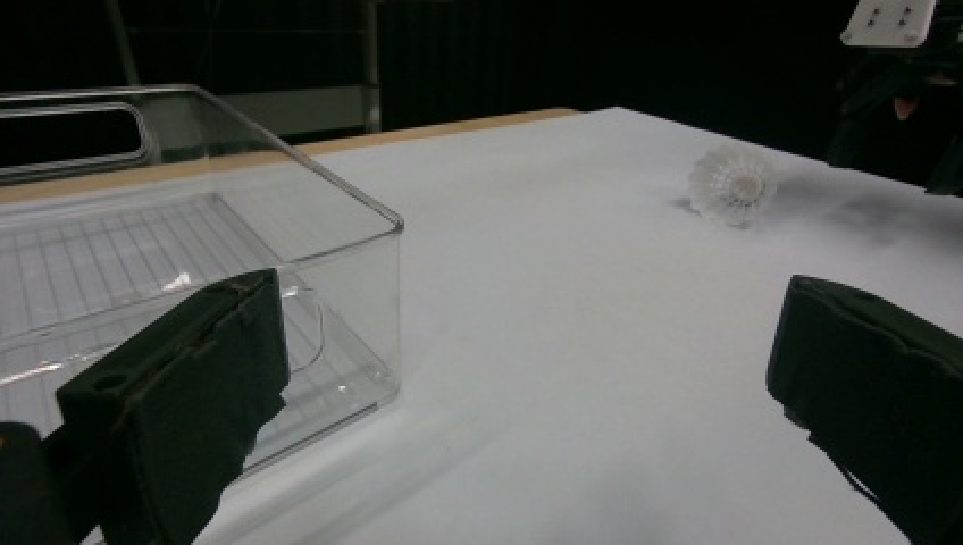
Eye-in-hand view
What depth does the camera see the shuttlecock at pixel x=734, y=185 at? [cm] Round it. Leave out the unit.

40

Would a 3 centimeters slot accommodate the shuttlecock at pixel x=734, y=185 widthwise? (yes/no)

No.

